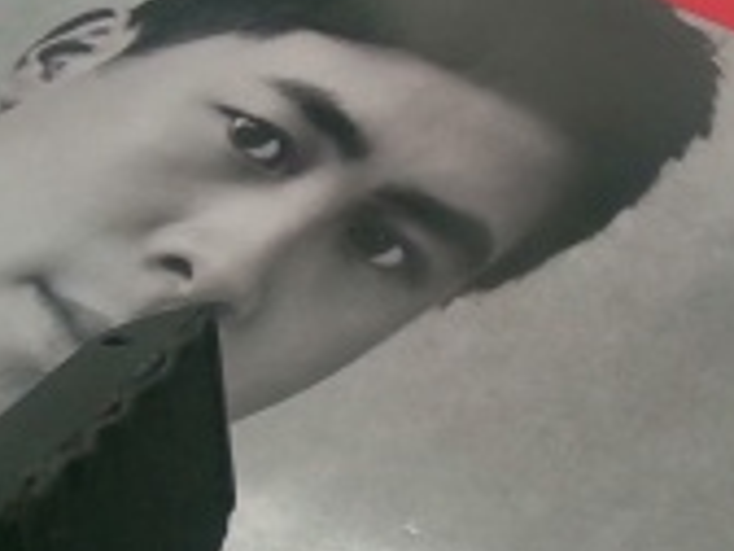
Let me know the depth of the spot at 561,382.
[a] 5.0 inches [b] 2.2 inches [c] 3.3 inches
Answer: a
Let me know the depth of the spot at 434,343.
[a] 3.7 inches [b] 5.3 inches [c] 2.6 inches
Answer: b
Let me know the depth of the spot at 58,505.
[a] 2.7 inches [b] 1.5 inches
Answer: a
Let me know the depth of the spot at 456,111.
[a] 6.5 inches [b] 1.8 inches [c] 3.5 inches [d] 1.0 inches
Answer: a
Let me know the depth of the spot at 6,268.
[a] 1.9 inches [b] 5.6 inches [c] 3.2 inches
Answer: b
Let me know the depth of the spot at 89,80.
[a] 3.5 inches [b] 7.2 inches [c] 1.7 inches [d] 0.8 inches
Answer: b
